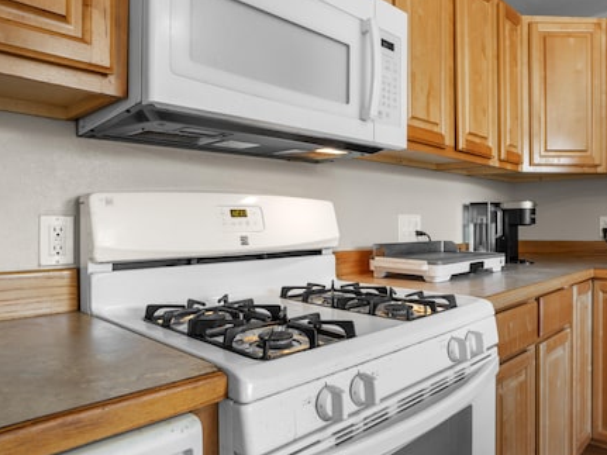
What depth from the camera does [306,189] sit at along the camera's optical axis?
1665 millimetres

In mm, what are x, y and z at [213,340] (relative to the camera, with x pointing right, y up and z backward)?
(-156, -199, -857)

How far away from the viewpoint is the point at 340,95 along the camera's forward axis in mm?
1238

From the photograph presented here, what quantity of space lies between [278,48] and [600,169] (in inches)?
74.6

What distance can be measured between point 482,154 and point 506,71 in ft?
1.54

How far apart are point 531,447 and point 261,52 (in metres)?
1.47

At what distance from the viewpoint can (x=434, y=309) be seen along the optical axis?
3.61ft

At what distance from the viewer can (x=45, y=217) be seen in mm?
1154

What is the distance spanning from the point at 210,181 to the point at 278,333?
0.70 m

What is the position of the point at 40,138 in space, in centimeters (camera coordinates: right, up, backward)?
(-59, 20, -115)

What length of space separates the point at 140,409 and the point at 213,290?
2.26 feet

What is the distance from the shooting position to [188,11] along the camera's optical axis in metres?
0.96

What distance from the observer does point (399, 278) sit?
1.70 meters

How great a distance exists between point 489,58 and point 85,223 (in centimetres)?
168

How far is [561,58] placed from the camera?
219cm

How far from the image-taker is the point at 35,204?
1147 mm

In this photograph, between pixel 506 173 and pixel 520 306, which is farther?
pixel 506 173

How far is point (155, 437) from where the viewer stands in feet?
2.02

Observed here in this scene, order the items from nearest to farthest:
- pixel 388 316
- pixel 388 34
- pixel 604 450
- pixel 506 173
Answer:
pixel 388 316 → pixel 388 34 → pixel 604 450 → pixel 506 173

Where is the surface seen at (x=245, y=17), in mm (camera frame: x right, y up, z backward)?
(-122, 458, -1052)

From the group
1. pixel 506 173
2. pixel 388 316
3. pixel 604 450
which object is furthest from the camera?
pixel 506 173

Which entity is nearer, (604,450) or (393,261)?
(393,261)
